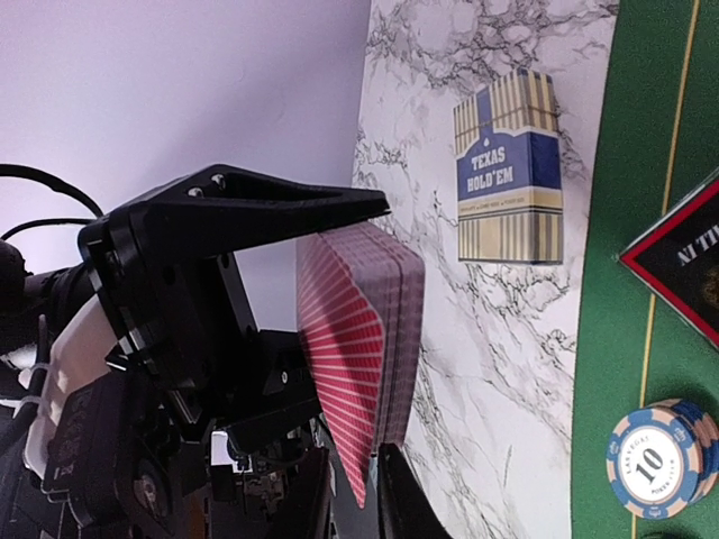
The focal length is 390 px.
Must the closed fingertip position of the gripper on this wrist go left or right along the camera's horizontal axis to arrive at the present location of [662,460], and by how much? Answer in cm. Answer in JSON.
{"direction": "right", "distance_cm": 9.7}

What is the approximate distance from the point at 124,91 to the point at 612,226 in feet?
1.818

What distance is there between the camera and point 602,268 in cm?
13.1

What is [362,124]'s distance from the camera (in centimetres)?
46.3

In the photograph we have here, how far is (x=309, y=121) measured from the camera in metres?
0.511

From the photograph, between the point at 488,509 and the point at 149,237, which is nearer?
the point at 149,237

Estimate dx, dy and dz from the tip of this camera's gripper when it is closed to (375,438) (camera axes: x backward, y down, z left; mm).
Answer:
(-7, -4, -6)

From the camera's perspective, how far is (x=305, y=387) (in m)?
0.153

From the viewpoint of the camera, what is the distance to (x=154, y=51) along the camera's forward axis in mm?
410

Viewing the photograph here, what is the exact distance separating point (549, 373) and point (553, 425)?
25 millimetres

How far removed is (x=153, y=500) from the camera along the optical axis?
0.231 feet

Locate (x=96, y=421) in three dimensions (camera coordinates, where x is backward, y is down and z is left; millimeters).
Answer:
(-71, 36, 59)

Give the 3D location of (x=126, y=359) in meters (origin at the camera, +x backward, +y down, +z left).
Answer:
(-0.128, 0.035, 0.085)

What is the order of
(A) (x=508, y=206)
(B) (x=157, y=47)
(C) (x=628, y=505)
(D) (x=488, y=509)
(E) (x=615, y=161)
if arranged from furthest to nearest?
(B) (x=157, y=47)
(D) (x=488, y=509)
(A) (x=508, y=206)
(E) (x=615, y=161)
(C) (x=628, y=505)

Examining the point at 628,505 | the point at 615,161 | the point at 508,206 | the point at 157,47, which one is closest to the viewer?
the point at 628,505

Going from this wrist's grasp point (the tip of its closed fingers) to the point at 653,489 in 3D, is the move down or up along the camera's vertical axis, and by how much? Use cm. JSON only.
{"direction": "down", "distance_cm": 2.0}

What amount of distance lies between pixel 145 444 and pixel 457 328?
0.210 meters

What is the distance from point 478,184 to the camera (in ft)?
0.620

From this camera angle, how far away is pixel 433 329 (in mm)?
286

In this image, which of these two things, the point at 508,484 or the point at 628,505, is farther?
the point at 508,484

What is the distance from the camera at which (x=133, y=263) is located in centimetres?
10.8

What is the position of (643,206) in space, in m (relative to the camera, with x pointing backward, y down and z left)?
(-0.110, -0.022, -0.104)

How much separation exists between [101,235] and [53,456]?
0.231 feet

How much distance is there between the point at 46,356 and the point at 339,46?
50.1 centimetres

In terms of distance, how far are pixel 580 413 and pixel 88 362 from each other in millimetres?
190

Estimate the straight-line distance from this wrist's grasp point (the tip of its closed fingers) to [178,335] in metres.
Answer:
0.072

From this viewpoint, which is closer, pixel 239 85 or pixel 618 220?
pixel 618 220
